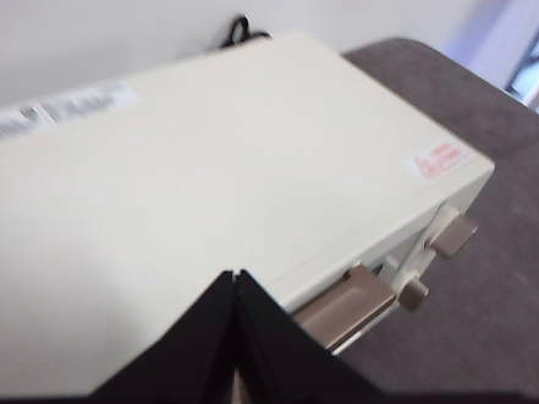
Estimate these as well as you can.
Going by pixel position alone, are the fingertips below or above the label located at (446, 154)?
Below
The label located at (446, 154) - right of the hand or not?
Yep
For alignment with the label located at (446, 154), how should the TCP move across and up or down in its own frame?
5.8 inches to the right / 2.0 inches down
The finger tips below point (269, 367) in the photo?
Nope
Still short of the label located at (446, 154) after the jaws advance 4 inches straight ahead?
Yep
